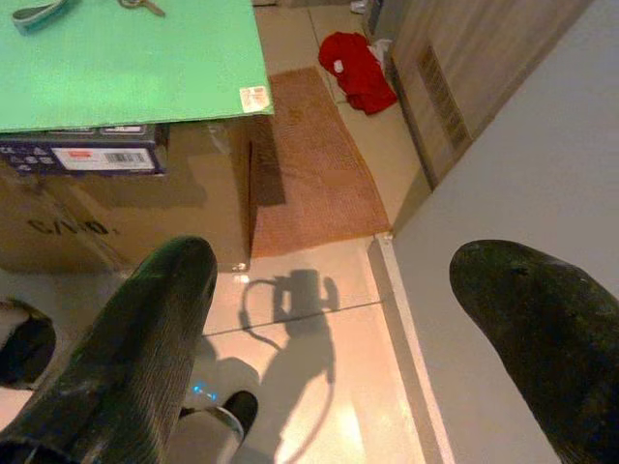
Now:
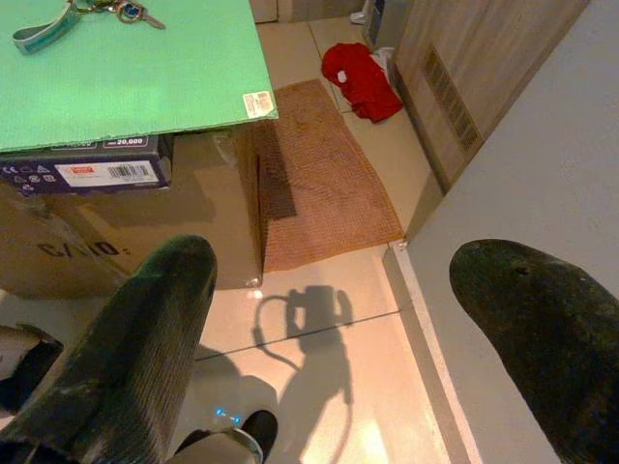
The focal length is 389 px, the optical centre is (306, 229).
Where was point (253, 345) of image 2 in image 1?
[239, 328]
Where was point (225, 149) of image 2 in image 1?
[220, 138]
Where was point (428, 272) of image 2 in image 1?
[411, 265]
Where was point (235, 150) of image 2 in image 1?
[229, 140]
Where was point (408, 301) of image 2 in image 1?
[390, 292]
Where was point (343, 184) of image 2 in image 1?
[334, 174]
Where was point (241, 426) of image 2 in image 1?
[222, 405]
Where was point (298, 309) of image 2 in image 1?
[285, 293]
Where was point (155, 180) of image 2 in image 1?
[150, 167]
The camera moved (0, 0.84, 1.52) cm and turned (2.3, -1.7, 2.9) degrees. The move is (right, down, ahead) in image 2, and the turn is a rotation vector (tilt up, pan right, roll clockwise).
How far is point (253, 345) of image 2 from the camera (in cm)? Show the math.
Same point in image 1: (239, 328)
Lens distortion: small
Without the rotation = (239, 328) rotated by (-2.3, 1.7, -2.9) degrees = (256, 347)
Parallax in x = 256 - 253 = 3 px, too small to triangulate
Depth by eye ≈ 78.1 cm
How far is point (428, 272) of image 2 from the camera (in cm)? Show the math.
Same point in image 1: (411, 265)
Lens distortion: small
Without the rotation = (411, 265) rotated by (-2.3, 1.7, -2.9) degrees = (426, 275)
Parallax in y = 275 - 272 = 3 px, too small to triangulate
Depth by eye ≈ 68.6 cm
